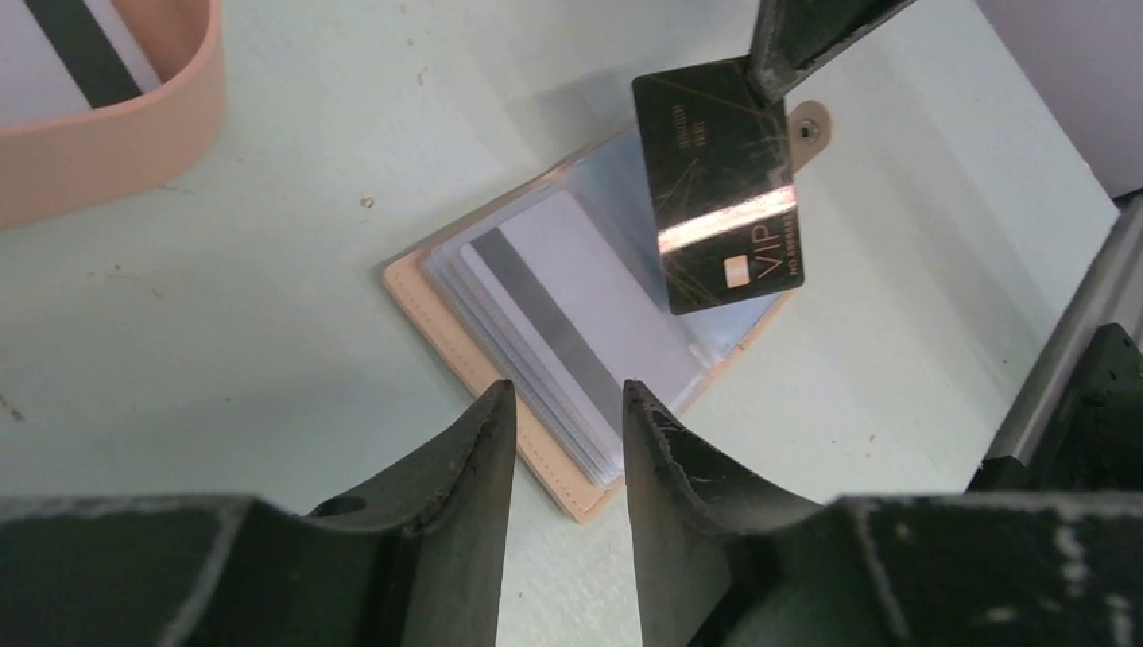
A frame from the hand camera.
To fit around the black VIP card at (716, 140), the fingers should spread 51 millimetres.
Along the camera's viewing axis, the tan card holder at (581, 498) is 189 millimetres out.
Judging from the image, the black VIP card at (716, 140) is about 83 millimetres long.
